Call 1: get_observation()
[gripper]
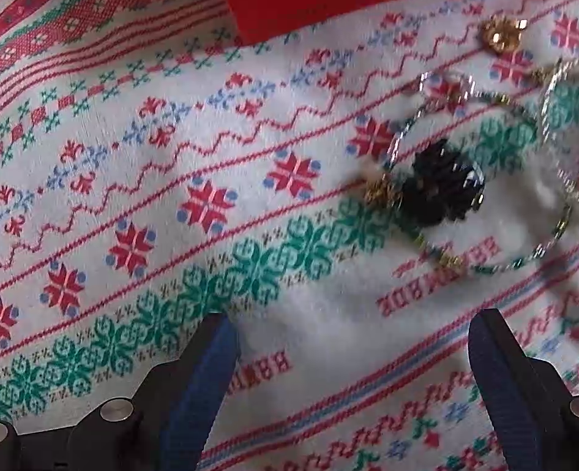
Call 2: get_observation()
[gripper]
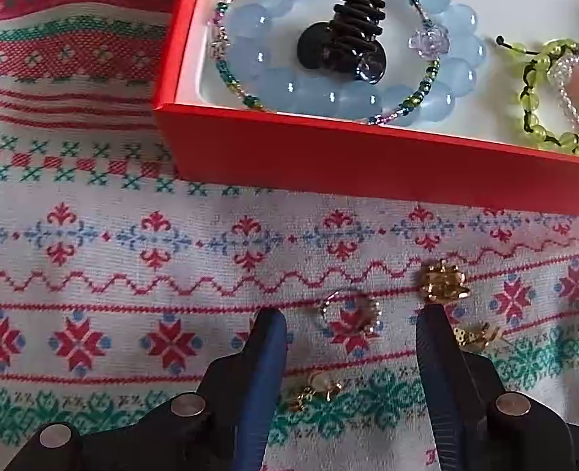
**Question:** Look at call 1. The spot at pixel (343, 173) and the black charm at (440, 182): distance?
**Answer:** about 3.3 centimeters

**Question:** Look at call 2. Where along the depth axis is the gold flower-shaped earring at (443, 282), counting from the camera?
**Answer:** about 15.0 centimeters

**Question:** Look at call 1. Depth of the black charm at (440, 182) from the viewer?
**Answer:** about 13.0 centimeters

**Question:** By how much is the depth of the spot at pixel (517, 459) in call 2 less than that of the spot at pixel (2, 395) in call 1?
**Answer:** 8.1 centimeters

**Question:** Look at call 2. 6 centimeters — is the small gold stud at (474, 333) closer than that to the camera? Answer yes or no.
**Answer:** no

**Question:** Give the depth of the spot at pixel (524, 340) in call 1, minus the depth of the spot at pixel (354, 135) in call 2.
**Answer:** 2.7 centimeters

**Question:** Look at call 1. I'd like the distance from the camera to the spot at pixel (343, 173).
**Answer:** about 14.6 centimeters

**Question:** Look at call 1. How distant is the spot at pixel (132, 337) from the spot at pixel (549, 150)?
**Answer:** about 15.7 centimeters

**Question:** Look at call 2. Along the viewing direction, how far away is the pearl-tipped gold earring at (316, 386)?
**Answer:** about 14.1 centimeters

